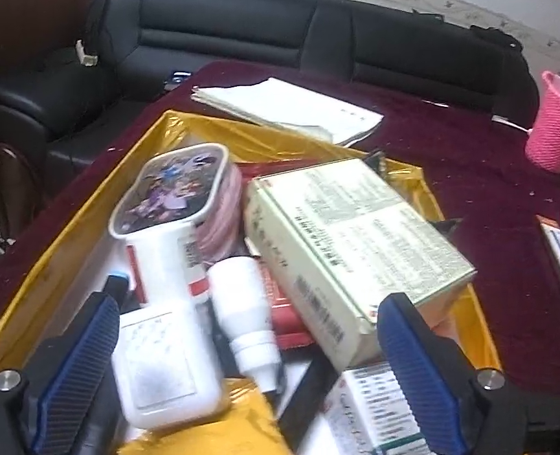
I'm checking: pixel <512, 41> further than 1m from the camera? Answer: yep
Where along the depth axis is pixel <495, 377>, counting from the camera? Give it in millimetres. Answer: 76
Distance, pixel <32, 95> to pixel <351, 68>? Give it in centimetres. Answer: 109.6
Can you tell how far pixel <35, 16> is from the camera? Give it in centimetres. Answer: 104.8
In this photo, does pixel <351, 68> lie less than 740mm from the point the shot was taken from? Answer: nope
